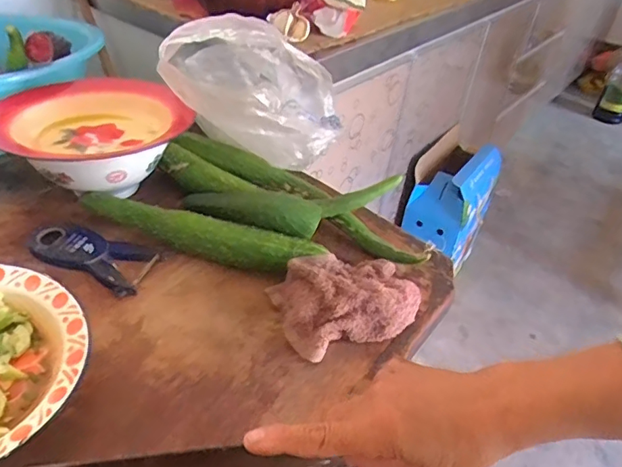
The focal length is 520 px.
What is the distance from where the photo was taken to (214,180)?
0.643 metres

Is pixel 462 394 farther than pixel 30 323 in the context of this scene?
No

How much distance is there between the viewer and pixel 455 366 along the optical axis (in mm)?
1380

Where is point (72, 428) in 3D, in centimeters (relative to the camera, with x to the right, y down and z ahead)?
(-19.4, 15.8, 42.0)

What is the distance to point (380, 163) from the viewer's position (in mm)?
1239

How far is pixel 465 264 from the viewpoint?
1.774 meters

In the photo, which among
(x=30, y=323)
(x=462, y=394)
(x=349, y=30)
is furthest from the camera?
(x=349, y=30)

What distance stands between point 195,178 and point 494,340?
1.079 meters

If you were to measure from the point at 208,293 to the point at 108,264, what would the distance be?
0.110 metres

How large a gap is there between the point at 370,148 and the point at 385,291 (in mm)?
687

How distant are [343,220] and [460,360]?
34.88 inches

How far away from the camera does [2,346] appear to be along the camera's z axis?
0.460 metres

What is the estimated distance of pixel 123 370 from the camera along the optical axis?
1.556ft

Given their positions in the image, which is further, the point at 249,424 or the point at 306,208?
the point at 306,208

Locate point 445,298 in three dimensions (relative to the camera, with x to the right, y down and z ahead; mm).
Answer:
(155, 75, 599)

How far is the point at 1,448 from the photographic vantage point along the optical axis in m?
0.384

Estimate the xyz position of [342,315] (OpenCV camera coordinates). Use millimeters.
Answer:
(32, 83, 523)

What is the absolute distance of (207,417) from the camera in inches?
17.55

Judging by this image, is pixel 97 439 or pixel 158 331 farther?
pixel 158 331

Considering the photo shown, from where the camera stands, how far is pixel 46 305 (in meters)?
0.489

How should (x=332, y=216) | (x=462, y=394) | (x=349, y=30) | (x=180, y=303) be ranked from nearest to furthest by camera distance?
(x=462, y=394), (x=180, y=303), (x=332, y=216), (x=349, y=30)

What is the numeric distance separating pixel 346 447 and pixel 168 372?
0.231 meters

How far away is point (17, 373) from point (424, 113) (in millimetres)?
1276
